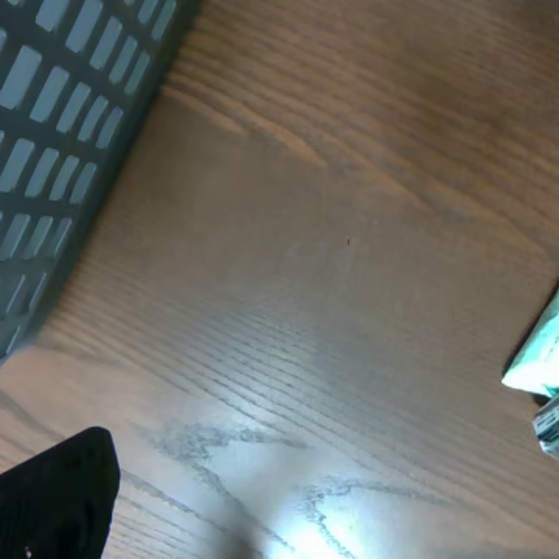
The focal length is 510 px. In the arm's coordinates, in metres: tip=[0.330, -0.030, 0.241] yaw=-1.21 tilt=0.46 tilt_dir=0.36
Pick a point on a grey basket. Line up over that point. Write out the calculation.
Grey basket: pixel (5, 84)
Spot straight below the gripper: (353, 331)
Offset right in the image ≈ -0.141 m
Offset up in the image ≈ 0.111 m
Image right, in the arm's axes = (cos(yaw), sin(yaw)) = (cos(-1.21), sin(-1.21)) = (0.353, -0.936)
Image up, in the arm's axes = (-sin(yaw), cos(yaw)) = (0.936, 0.353)
Move = offset right × image right + offset up × image up = -0.141 × (0.353, -0.936) + 0.111 × (0.936, 0.353) = (0.054, 0.171) m
Target = tip + move = (0.330, -0.030) + (0.054, 0.171) = (0.384, 0.141) m
Length of the move = √(0.054² + 0.171²) = 0.179 m
Lined up already (within 0.02 m)? 0.179 ≥ 0.02, so no
